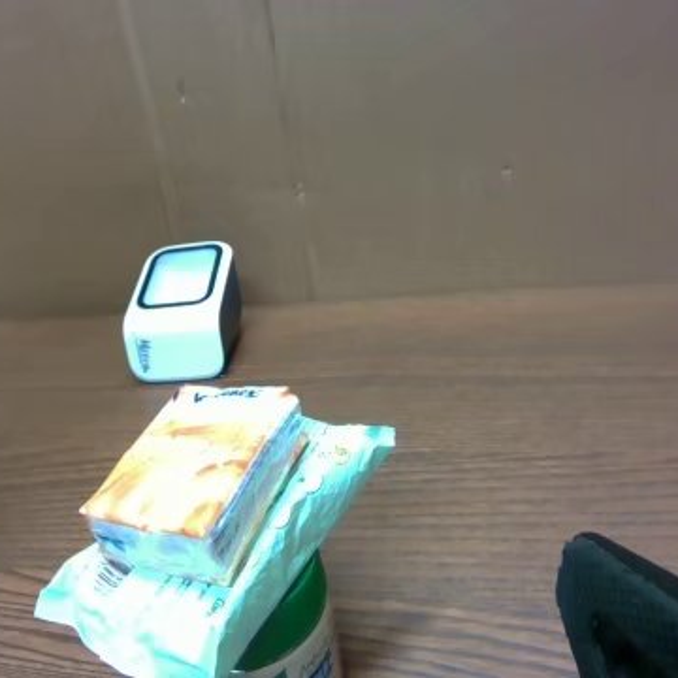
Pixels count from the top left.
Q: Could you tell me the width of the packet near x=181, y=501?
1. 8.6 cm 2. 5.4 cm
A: 2.
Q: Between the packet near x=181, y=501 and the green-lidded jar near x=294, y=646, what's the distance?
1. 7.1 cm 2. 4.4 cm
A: 1.
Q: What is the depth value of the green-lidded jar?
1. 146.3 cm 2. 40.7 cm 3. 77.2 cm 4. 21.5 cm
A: 4.
